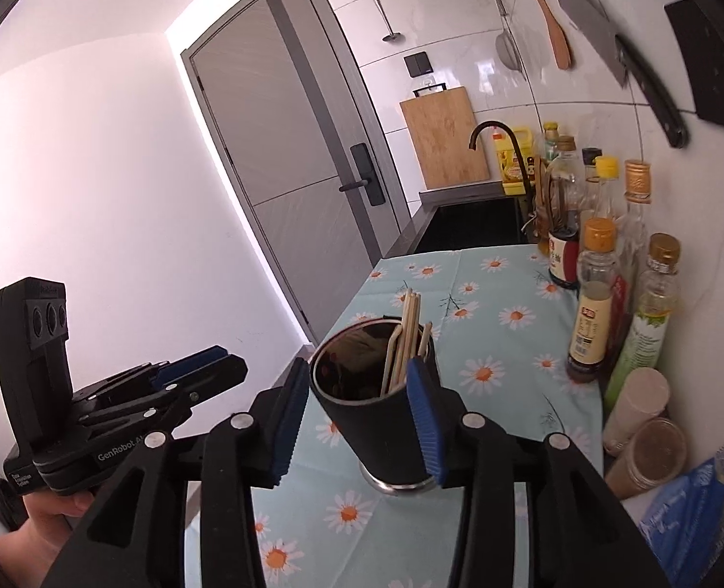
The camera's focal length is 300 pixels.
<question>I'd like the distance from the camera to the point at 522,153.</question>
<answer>The camera is 82.0 cm from the point at 522,153.</answer>
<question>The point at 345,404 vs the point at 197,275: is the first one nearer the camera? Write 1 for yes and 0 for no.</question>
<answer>1</answer>
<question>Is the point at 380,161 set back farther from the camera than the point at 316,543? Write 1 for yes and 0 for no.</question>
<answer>1</answer>
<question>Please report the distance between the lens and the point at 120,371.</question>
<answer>98.2 cm, roughly.</answer>
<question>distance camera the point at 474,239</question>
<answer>106.3 cm.</answer>
